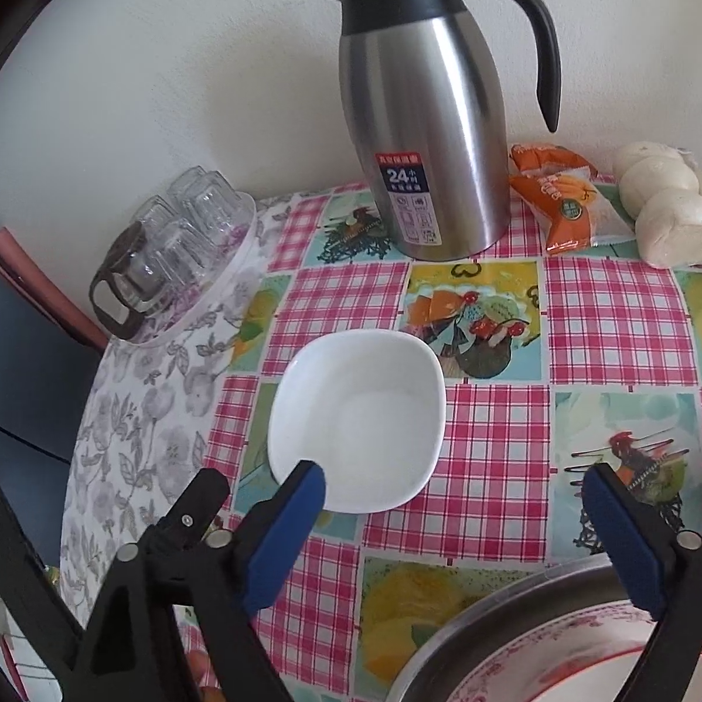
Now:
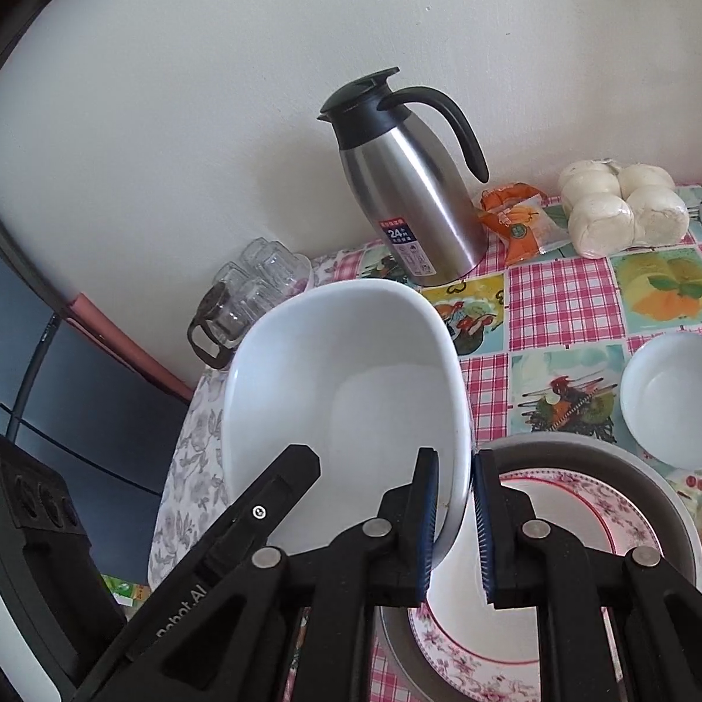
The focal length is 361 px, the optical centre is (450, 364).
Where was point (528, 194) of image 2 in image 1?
[575, 164]
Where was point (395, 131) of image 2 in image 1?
[439, 23]
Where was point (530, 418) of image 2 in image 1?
[580, 490]
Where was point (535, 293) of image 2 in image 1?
[584, 300]
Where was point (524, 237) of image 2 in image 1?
[577, 218]
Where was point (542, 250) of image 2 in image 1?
[594, 242]
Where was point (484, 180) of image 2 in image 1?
[551, 128]
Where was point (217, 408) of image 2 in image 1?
[122, 393]
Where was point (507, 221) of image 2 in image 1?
[554, 192]
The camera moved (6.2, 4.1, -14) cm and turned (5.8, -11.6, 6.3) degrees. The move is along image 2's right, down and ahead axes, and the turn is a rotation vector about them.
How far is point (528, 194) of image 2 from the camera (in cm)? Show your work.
Same point in image 1: (575, 164)
Lens distortion: too large to triangulate
Depth ≈ 44.0 cm
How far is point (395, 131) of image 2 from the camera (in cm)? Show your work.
Same point in image 1: (439, 23)
Lens distortion: too large to triangulate
Depth ≈ 31.3 cm
